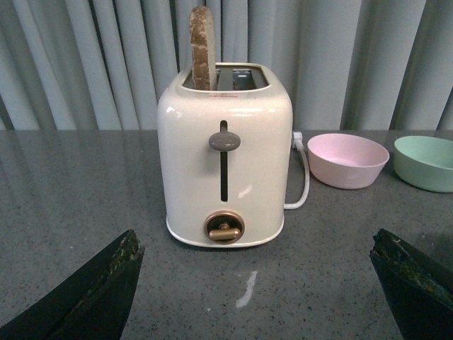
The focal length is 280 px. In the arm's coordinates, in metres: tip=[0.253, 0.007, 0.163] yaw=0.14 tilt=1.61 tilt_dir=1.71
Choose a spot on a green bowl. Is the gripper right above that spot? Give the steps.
Green bowl: at (432, 175)
Where the gripper would land: below the image
Offset right in the image ≈ 0.281 m
Offset up in the image ≈ 0.264 m
Image right, in the arm's axes = (cos(yaw), sin(yaw)) = (cos(0.14), sin(0.14)) = (0.990, 0.140)
Image up, in the arm's axes = (-sin(yaw), cos(yaw)) = (-0.140, 0.990)
Move = offset right × image right + offset up × image up = 0.281 × (0.990, 0.140) + 0.264 × (-0.140, 0.990) = (0.241, 0.301) m
Goal = tip + move = (0.253, 0.007) + (0.241, 0.301) = (0.494, 0.308) m
Distance to move = √(0.241² + 0.301²) = 0.386 m
Lined up (within 0.02 m)? 0.386 ≥ 0.02, so no
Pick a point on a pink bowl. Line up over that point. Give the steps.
Pink bowl: at (351, 159)
Where the gripper would land: below the image
Offset right in the image ≈ 0.205 m
Offset up in the image ≈ 0.354 m
Image right, in the arm's axes = (cos(yaw), sin(yaw)) = (cos(0.14), sin(0.14)) = (0.990, 0.140)
Image up, in the arm's axes = (-sin(yaw), cos(yaw)) = (-0.140, 0.990)
Move = offset right × image right + offset up × image up = 0.205 × (0.990, 0.140) + 0.354 × (-0.140, 0.990) = (0.153, 0.379) m
Goal = tip + move = (0.253, 0.007) + (0.153, 0.379) = (0.406, 0.386) m
Distance to move = √(0.153² + 0.379²) = 0.409 m
Lined up before moving (within 0.02 m)? 0.409 ≥ 0.02, so no
